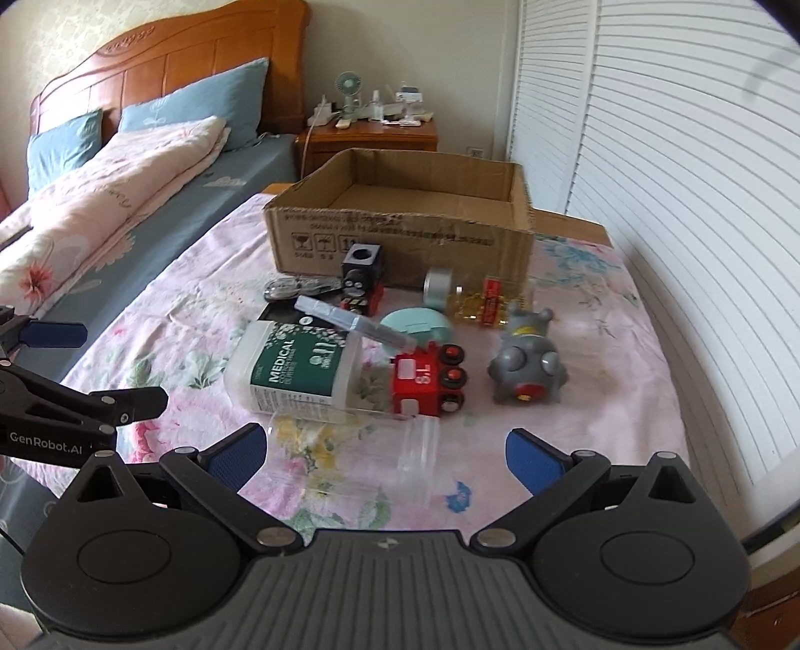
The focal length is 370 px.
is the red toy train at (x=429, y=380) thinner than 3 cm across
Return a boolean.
false
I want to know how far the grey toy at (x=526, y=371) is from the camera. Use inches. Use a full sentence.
The camera is separated from the grey toy at (x=526, y=371) by 9.6 in.
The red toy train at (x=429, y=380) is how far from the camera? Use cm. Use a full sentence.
Relative to the camera, the red toy train at (x=429, y=380) sits at a depth of 24.0 cm.
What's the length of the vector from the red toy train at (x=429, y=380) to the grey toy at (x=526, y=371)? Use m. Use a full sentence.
The real-world distance between the red toy train at (x=429, y=380) and the grey toy at (x=526, y=371) is approximately 0.069 m.
